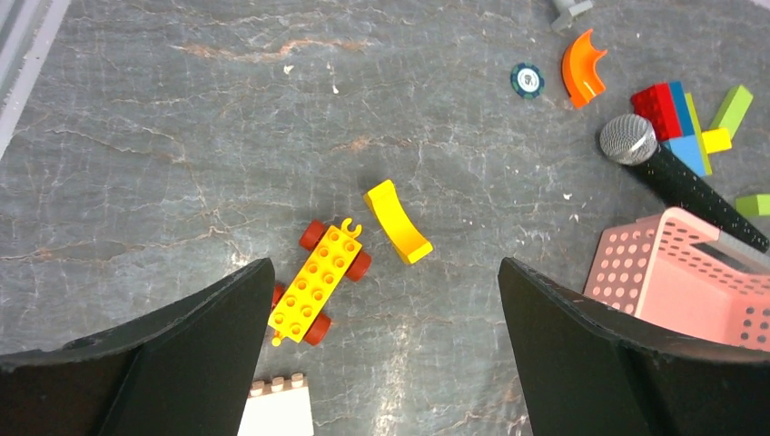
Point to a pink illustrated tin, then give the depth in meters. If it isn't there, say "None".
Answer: None
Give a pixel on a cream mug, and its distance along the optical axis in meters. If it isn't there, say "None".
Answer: None
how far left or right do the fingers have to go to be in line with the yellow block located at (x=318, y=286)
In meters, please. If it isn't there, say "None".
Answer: Left by 0.058 m.
